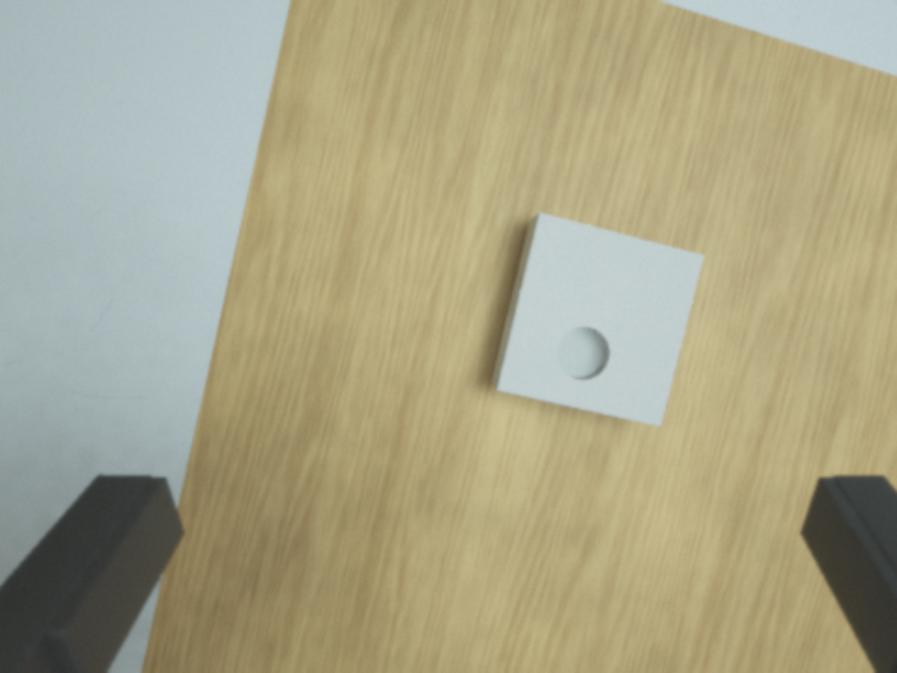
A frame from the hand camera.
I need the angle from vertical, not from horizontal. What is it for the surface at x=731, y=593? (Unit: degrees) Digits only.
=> 90
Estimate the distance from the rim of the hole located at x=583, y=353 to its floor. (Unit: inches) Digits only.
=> 0.4
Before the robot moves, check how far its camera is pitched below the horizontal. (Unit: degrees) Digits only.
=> 86
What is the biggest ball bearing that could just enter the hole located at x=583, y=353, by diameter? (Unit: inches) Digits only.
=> 1.0
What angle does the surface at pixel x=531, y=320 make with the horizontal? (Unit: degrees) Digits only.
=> 0
